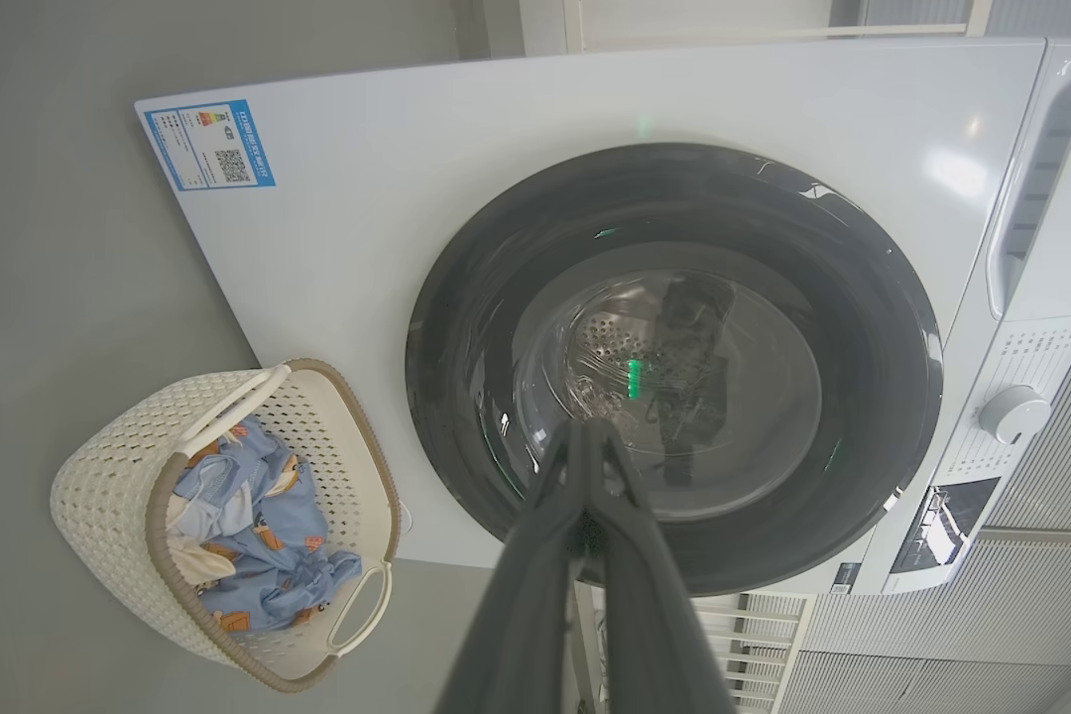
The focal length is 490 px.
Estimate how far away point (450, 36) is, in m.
0.850
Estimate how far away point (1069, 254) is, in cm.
35.6
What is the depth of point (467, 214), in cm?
38.8
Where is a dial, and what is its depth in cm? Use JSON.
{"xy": [1013, 414], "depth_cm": 41.4}
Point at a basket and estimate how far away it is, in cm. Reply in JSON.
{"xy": [113, 445], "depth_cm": 34.5}
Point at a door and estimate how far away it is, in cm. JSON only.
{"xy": [856, 326], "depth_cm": 37.9}
